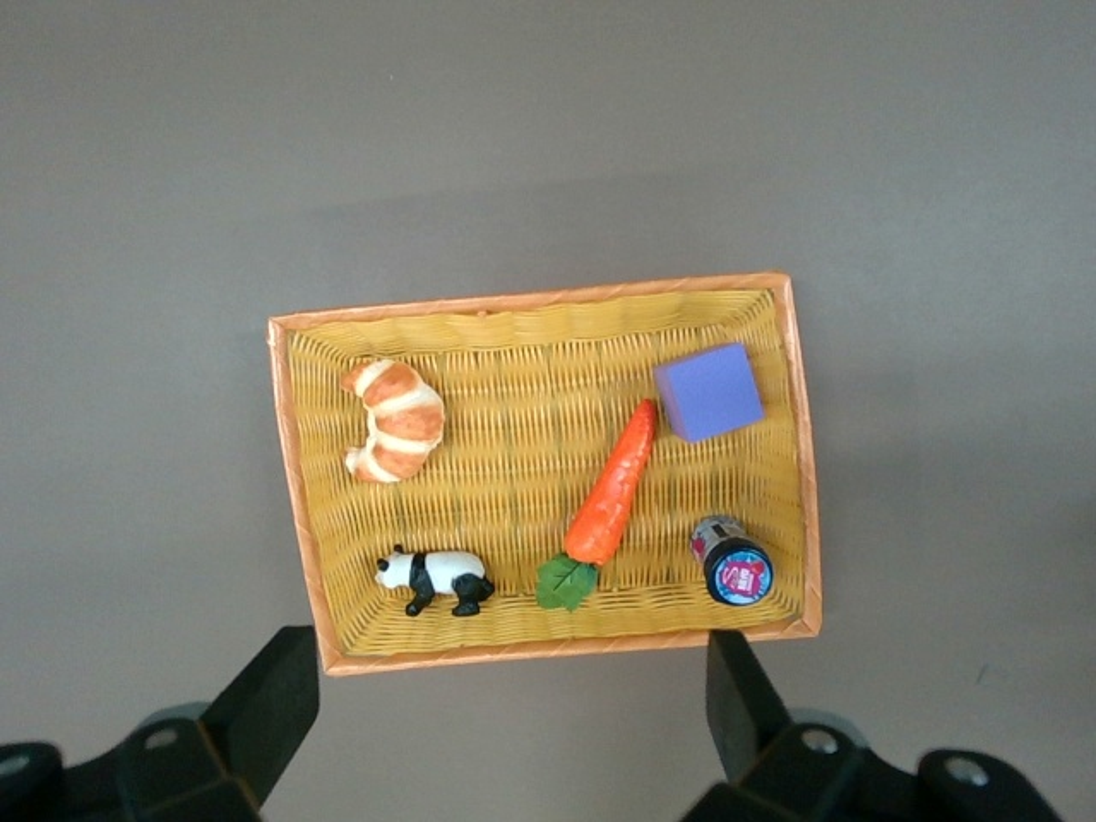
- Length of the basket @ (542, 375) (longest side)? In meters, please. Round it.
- 0.40m.
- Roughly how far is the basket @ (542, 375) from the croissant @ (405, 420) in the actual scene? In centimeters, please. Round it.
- Somewhere around 12cm.
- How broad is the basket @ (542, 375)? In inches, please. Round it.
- Something like 11in.
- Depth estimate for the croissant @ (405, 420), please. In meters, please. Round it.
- About 0.51m.
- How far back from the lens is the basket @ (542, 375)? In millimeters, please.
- 557mm or so.
